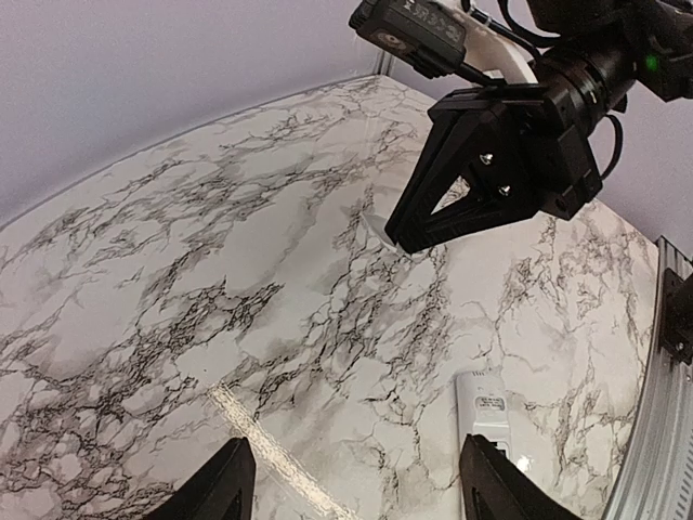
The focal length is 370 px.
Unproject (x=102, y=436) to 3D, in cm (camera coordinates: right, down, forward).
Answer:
(-19.9, 13.3, 22.1)

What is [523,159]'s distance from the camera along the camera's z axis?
6.73 inches

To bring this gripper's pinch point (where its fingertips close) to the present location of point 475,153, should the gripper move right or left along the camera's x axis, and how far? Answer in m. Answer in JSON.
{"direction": "right", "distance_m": 0.060}

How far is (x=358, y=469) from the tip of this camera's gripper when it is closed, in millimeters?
183

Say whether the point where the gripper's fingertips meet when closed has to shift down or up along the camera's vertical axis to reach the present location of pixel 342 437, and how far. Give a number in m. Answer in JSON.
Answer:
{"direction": "down", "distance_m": 0.078}

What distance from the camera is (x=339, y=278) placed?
14.22 inches

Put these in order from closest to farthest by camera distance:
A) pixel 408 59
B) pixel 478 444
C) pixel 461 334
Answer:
pixel 478 444, pixel 408 59, pixel 461 334

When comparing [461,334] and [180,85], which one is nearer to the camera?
[461,334]

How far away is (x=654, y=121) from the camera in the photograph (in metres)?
0.461

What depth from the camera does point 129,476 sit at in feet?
0.682

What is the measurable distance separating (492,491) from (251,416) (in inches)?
9.06

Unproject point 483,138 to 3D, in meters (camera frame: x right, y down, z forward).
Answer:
(0.064, -0.063, 0.164)

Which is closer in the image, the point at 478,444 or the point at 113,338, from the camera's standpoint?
the point at 478,444

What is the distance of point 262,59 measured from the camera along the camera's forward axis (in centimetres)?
54.8

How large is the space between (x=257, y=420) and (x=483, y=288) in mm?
267

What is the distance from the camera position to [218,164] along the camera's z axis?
0.453m

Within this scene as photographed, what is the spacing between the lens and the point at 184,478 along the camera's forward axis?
0.218 meters

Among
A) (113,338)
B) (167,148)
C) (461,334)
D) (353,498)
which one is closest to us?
(353,498)

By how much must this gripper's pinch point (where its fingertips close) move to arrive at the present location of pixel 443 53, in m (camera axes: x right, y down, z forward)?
(0.041, -0.152, 0.054)

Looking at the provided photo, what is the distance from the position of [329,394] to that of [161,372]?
0.466ft

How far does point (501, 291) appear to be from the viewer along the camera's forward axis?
0.385 metres

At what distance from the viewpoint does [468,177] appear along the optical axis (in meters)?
0.192

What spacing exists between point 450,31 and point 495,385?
26.5 centimetres

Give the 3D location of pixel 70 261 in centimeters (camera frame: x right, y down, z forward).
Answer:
(-30.7, -0.7, 31.6)

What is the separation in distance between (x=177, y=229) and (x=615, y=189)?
29.38 inches

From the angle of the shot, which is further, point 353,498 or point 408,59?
point 353,498

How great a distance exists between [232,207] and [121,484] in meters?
0.309
